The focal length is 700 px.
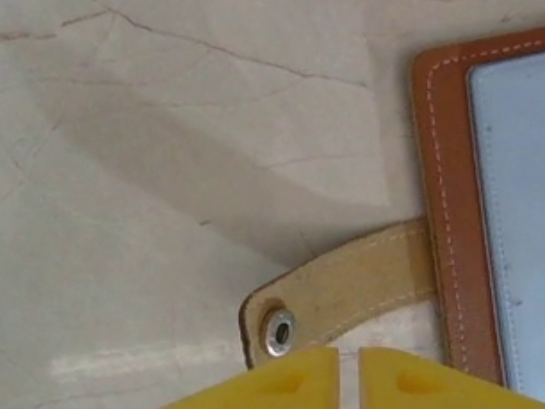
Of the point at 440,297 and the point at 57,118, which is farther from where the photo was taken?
the point at 440,297

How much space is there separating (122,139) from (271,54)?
0.038 m

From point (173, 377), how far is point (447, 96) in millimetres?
92

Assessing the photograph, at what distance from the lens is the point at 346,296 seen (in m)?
0.168

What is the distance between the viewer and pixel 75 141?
0.503ft

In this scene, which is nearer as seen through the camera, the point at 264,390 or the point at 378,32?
the point at 264,390

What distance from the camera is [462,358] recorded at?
18.0 centimetres

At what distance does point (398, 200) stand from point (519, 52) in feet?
0.152

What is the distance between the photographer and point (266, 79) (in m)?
0.156

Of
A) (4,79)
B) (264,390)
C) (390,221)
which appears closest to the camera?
(264,390)

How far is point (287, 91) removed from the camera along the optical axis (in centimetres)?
15.8

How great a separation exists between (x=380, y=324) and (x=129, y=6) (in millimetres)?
97

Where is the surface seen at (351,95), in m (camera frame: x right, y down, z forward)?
(0.019, -0.026, 0.161)

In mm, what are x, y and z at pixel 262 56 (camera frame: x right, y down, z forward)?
(-2, -33, 155)

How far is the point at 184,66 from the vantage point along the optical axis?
153 millimetres

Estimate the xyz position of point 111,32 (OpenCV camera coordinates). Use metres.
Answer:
(-0.034, -0.036, 0.148)

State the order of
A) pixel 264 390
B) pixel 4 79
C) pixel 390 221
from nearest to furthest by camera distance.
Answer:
pixel 264 390 < pixel 4 79 < pixel 390 221

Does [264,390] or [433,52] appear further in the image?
[433,52]

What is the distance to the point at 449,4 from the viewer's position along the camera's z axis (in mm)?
159

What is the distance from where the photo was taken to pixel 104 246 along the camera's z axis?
6.33 inches

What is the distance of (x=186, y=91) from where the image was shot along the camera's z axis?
0.507ft

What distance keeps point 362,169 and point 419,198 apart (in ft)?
0.055
